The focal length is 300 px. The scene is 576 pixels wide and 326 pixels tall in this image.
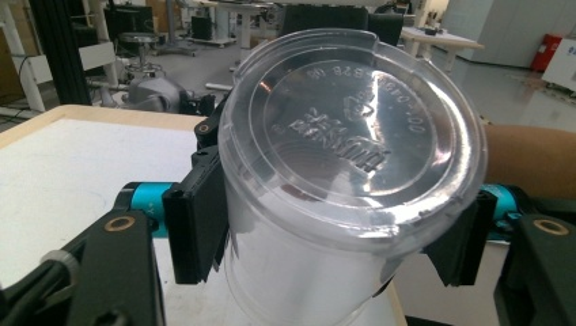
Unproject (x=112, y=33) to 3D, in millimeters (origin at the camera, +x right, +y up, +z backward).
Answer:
(-1607, 1185, -2668)

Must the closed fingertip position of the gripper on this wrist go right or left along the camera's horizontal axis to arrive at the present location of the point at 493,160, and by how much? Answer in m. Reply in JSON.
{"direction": "right", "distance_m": 0.180}

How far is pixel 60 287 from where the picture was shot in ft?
0.197

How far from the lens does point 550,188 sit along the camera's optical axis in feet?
0.889

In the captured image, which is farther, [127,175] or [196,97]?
[196,97]

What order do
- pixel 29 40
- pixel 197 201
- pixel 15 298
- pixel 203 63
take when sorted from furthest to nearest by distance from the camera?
pixel 203 63
pixel 29 40
pixel 197 201
pixel 15 298

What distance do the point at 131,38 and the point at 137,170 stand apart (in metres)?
2.624

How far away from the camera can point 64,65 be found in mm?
1104

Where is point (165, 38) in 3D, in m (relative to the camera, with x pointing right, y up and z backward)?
(-1.627, 1.645, -3.874)

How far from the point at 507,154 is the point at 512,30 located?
18.839 feet

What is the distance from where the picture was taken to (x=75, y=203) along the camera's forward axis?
33.4 cm

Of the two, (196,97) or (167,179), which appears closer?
(167,179)

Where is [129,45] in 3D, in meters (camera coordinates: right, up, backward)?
(-1.508, 1.119, -2.785)

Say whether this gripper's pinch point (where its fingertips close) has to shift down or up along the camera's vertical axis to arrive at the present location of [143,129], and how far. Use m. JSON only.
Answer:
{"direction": "up", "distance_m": 0.065}

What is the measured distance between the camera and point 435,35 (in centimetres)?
251.8

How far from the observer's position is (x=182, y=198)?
0.076 metres

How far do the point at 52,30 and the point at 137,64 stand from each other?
1894 mm

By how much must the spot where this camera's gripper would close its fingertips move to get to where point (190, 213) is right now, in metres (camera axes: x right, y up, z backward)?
(-0.035, -0.006, 0.036)

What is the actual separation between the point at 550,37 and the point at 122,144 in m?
6.203

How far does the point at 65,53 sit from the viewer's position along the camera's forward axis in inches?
42.99

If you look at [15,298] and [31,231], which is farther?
[31,231]

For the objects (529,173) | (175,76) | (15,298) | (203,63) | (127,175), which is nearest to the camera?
(15,298)

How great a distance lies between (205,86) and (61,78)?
1.613m

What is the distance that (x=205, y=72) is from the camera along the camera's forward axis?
3.087 metres

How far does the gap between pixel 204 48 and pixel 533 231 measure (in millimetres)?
4676

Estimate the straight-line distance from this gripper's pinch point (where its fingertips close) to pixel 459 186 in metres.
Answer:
0.053

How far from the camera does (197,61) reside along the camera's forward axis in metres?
3.492
